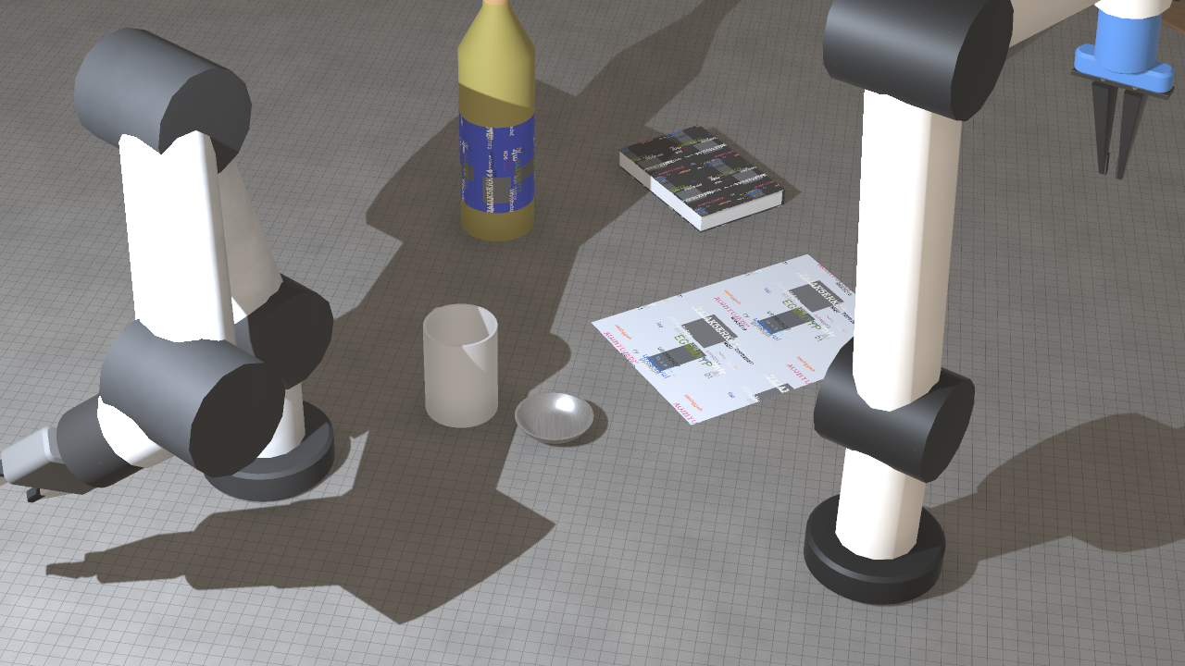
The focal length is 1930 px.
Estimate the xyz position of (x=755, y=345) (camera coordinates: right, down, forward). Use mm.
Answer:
(181, 14, 2132)

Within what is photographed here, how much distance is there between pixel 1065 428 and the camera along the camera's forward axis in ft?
6.64

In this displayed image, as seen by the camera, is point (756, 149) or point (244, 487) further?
point (756, 149)

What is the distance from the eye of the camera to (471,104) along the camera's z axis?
219.4cm

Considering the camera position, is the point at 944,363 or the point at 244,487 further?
the point at 944,363

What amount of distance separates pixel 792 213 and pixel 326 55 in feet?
2.38

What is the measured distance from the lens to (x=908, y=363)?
5.430 ft

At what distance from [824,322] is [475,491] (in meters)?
0.48

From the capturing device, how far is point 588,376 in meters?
2.08

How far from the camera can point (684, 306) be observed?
86.22 inches

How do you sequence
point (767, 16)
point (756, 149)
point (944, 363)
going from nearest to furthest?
1. point (944, 363)
2. point (756, 149)
3. point (767, 16)

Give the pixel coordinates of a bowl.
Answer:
(554, 416)

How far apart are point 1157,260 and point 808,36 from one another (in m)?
0.67

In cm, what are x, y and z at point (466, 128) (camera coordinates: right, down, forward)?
(-14.6, -23.6, 222.0)

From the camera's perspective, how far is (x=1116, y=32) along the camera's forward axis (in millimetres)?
1892

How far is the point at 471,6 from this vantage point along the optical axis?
2.79 m

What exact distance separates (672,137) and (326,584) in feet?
2.90

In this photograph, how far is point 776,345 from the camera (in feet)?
7.00
